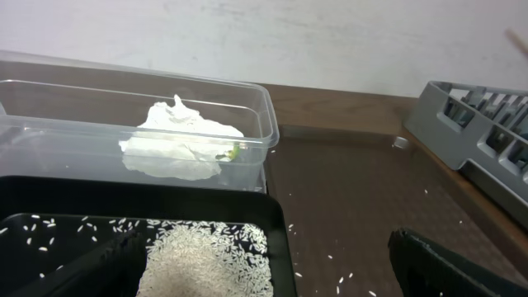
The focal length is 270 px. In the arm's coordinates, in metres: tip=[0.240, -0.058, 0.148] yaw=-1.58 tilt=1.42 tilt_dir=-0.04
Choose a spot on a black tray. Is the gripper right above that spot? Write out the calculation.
Black tray: pixel (61, 198)
Spot straight below the gripper: below the image
Offset right in the image ≈ -0.168 m
Offset up in the image ≈ 0.119 m
Image right, in the arm's axes = (cos(yaw), sin(yaw)) = (cos(-1.58), sin(-1.58)) = (-0.009, -1.000)
Image up, in the arm's axes = (-sin(yaw), cos(yaw)) = (1.000, -0.009)
Move = offset right · image right + offset up · image up = -0.168 · (-0.009, -1.000) + 0.119 · (1.000, -0.009) = (0.121, 0.167) m
Goal = tip + move = (0.240, -0.058) + (0.121, 0.167) = (0.361, 0.109) m
Length of the move = √(0.121² + 0.167²) = 0.206 m
Lined up (within 0.02 m)? 0.206 ≥ 0.02, so no
